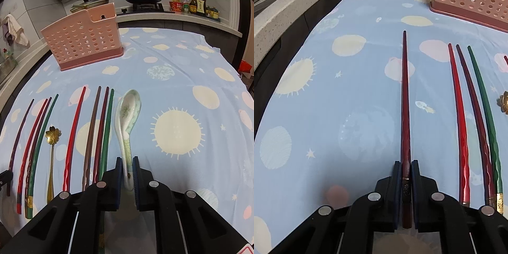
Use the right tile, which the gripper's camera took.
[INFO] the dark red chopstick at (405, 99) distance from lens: 15.7 cm.
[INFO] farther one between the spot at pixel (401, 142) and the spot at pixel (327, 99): The spot at pixel (327, 99).
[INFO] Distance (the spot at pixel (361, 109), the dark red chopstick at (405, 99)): 4.3 cm.
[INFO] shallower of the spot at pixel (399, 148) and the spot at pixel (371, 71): The spot at pixel (399, 148).
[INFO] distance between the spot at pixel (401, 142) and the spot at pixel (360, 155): 3.7 cm.
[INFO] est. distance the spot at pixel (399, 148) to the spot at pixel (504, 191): 10.9 cm.
